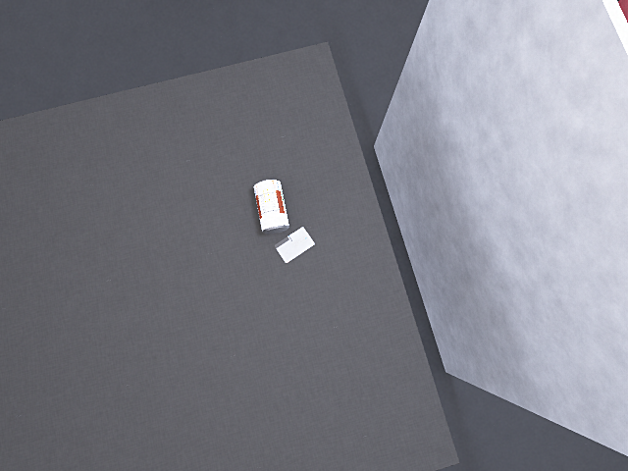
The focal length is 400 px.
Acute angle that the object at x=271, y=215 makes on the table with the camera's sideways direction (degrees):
78 degrees
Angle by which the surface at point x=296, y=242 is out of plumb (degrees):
90 degrees
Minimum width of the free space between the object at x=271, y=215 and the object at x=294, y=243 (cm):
1.7 cm
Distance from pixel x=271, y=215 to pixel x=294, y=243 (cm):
10.1 cm
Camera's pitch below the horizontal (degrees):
79 degrees
